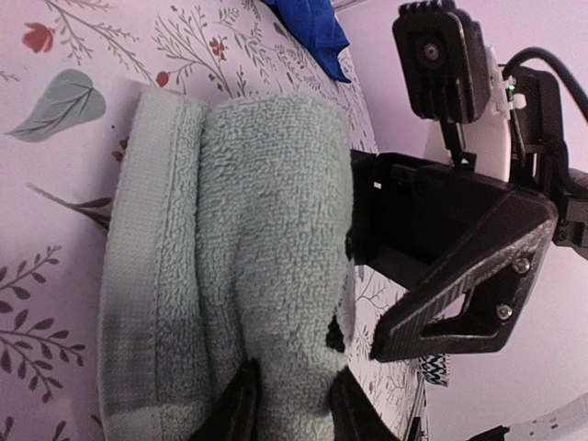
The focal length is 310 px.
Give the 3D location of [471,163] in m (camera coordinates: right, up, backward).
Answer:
(0.089, 0.026, -0.136)

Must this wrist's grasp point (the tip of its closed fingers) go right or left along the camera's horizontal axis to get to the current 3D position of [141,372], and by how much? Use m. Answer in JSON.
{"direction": "left", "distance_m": 0.041}

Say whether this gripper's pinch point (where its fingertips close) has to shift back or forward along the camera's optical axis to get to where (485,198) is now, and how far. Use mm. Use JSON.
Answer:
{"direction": "forward", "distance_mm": 18}

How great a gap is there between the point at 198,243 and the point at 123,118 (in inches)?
1.91

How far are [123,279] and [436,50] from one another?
0.455 ft

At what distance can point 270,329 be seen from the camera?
79 millimetres

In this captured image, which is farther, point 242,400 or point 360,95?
point 360,95

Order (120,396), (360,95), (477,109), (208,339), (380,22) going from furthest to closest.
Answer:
1. (380,22)
2. (360,95)
3. (477,109)
4. (208,339)
5. (120,396)

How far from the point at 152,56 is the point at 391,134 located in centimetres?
44.6

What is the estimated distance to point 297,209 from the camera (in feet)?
0.28

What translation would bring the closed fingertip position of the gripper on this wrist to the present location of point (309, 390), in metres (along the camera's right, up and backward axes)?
(0.004, 0.006, 0.020)

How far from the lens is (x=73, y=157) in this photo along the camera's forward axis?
72mm

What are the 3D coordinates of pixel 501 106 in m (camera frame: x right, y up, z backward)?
(0.099, 0.052, -0.119)

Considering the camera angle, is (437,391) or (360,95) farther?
(437,391)

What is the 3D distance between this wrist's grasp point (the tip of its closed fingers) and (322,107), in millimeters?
88

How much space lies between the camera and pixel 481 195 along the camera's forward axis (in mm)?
113

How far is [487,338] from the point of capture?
10.1cm

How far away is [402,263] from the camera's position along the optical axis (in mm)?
159

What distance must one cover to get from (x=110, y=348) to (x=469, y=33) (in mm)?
158

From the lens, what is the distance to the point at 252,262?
0.280 feet

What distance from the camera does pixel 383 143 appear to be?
0.49m

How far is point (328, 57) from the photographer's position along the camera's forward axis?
315 mm

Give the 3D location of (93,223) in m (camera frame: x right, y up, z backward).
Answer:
(-0.055, -0.002, -0.076)

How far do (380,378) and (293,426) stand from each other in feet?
0.79

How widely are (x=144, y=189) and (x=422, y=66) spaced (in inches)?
4.70

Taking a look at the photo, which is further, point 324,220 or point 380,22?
point 380,22

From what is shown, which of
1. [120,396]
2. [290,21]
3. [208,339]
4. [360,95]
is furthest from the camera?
[360,95]
